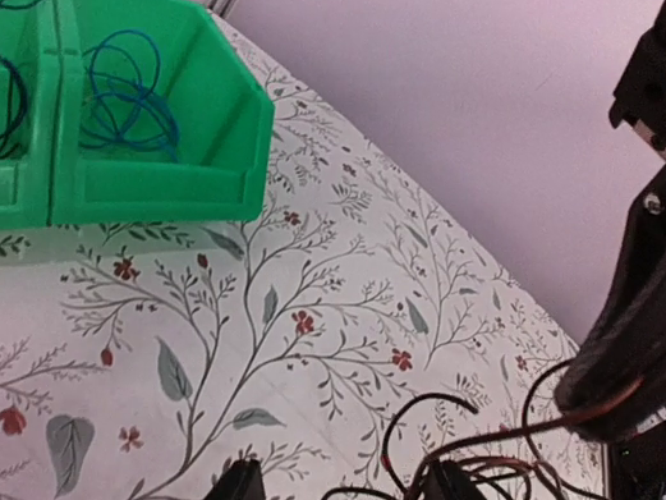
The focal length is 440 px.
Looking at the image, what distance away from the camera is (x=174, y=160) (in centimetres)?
27.9

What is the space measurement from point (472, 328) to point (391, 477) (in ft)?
0.598

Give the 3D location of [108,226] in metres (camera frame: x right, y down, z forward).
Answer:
(-0.121, -0.013, 0.214)

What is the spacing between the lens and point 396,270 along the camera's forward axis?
1.148 feet

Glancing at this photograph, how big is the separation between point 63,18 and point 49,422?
0.188m

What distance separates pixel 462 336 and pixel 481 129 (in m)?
0.280

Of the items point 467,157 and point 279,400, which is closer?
point 279,400

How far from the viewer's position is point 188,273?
22.8cm

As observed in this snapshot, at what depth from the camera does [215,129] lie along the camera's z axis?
262 millimetres

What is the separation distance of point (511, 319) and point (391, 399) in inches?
8.90

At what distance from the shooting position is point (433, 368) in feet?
0.966

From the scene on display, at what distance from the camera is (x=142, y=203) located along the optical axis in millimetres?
194

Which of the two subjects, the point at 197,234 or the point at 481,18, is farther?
the point at 481,18

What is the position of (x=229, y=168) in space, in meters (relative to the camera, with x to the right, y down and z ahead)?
(-0.062, -0.049, 0.252)

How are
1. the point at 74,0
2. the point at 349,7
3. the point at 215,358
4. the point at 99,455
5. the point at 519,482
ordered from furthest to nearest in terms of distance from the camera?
the point at 349,7
the point at 519,482
the point at 74,0
the point at 215,358
the point at 99,455

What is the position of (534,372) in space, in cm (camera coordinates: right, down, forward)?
(19.3, 11.7, 37.5)

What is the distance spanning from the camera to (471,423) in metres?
0.277

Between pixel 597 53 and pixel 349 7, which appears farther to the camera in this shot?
pixel 349 7

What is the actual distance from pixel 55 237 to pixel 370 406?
0.194 meters

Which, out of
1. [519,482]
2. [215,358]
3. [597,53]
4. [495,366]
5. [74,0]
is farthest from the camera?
[597,53]

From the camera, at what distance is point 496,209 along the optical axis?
20.77 inches

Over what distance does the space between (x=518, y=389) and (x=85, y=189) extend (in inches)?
13.83

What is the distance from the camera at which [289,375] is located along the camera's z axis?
22.2 cm
